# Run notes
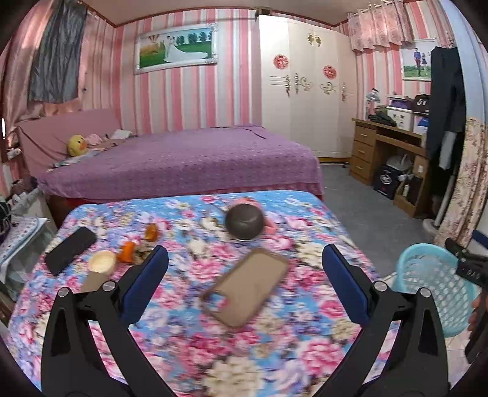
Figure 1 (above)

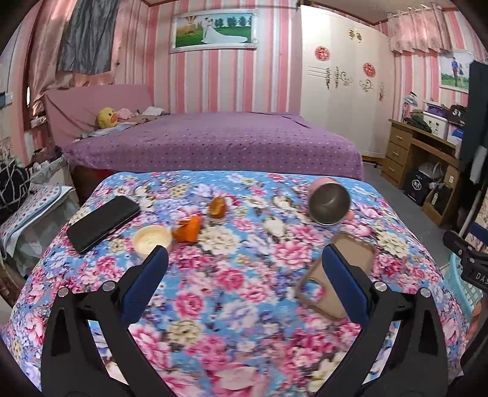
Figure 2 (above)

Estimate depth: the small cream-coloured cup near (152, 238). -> approx. 10.0 inches
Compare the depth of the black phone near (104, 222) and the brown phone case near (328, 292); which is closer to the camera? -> the brown phone case
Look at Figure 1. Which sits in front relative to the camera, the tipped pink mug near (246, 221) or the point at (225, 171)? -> the tipped pink mug near (246, 221)
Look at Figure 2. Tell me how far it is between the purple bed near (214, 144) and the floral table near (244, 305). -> approx. 34.3 inches
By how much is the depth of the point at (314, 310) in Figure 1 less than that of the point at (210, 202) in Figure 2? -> 5.6 inches
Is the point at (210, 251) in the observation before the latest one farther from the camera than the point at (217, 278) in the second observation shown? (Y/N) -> Y
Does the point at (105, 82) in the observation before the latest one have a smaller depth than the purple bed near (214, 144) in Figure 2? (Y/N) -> N
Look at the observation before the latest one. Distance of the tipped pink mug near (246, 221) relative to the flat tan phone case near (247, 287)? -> approx. 5.6 inches
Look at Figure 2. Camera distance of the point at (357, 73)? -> approx. 70.8 inches
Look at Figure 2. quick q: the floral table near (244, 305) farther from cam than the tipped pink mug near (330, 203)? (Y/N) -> N
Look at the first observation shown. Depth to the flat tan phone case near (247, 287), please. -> approx. 9.9 inches
